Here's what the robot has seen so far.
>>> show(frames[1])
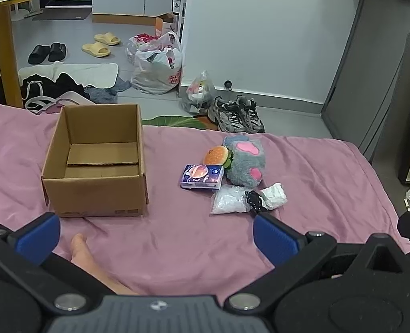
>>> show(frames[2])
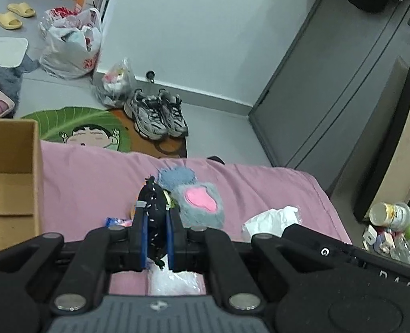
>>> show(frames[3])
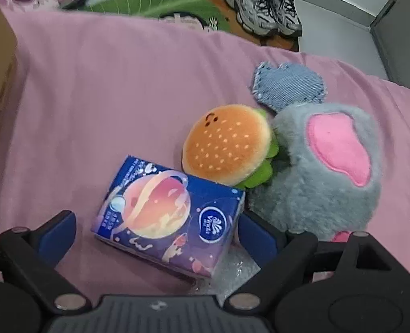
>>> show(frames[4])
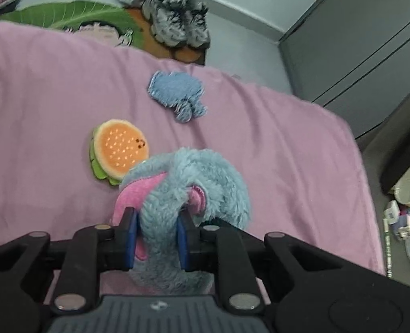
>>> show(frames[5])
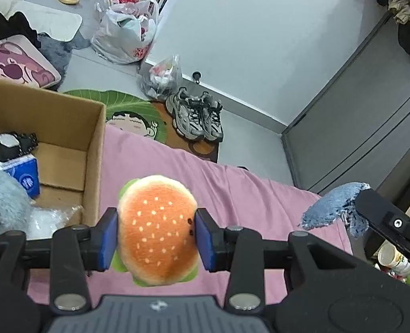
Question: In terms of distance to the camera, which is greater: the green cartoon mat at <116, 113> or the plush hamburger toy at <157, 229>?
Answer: The green cartoon mat lies farther out.

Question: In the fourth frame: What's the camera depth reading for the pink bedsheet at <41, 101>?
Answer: The camera is 0.248 meters from the pink bedsheet at <41, 101>.

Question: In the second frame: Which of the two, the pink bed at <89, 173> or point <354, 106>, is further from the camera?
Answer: It's point <354, 106>.

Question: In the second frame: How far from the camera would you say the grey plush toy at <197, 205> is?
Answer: Estimated at 0.366 meters.

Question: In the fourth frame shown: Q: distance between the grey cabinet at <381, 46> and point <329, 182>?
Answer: Just about 0.850 meters.

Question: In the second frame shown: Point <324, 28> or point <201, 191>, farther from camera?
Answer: Looks like point <324, 28>.

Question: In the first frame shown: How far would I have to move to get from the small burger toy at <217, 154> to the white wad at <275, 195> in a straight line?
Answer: Close to 0.137 meters.

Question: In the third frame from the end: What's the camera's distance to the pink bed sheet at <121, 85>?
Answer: That's 0.200 meters.

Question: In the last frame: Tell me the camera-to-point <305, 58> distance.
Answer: 1.366 meters, roughly.

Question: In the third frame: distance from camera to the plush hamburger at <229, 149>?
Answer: About 0.163 meters.

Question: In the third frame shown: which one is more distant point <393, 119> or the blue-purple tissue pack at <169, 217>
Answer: It would be point <393, 119>.

